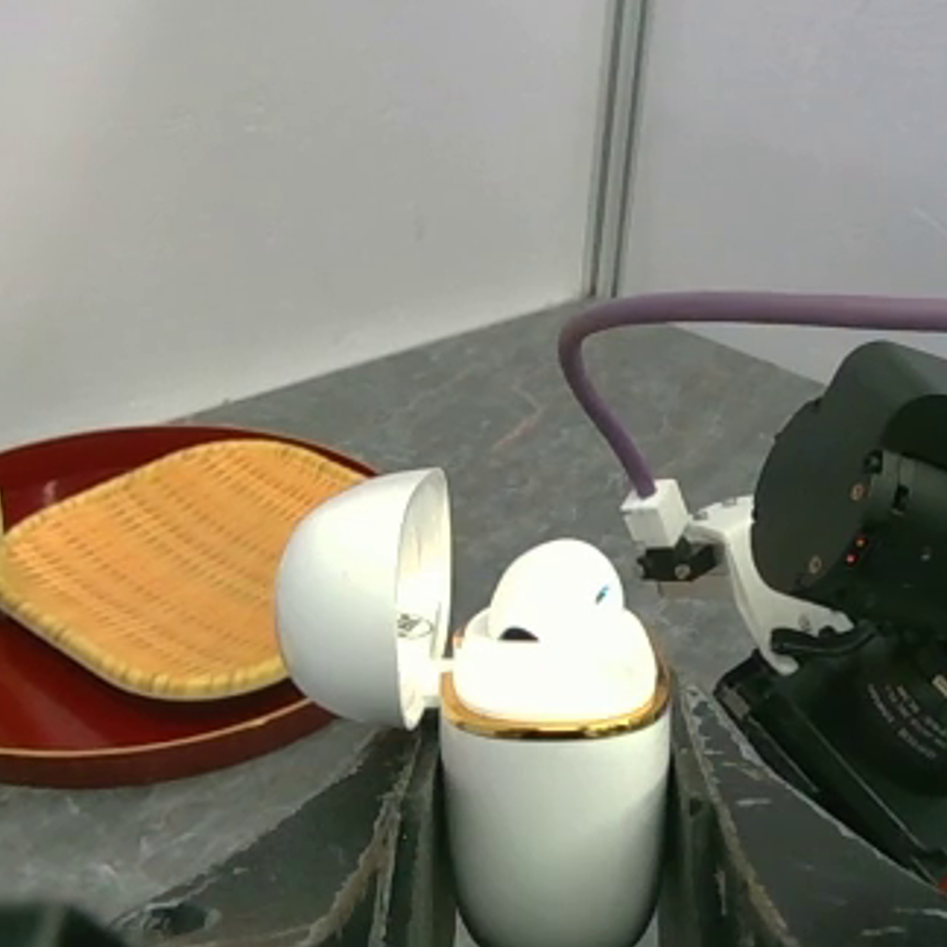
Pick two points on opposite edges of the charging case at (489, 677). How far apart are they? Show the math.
Actual size ≈ 5.2 cm
Opposite edges: (356, 487), (651, 908)
Size in pixels = √((651 - 356)² + (908 - 487)²) = 514 px
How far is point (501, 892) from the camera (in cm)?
10.7
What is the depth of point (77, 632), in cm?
52.8
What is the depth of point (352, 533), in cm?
11.1
